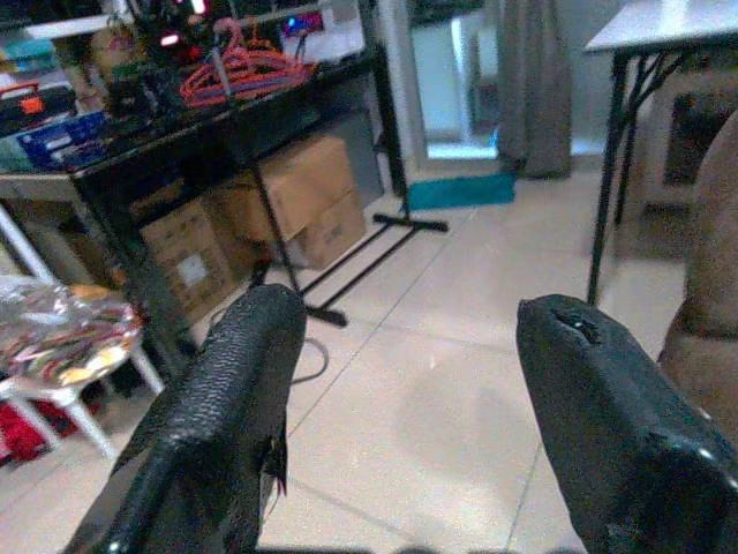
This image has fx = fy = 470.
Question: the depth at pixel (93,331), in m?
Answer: approx. 1.089 m

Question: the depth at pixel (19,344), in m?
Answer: approx. 1.024 m

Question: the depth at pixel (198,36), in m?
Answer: approx. 1.228 m

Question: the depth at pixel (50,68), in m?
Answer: approx. 1.381 m

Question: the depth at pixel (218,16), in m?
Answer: approx. 1.284 m

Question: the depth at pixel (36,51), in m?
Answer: approx. 1.302 m

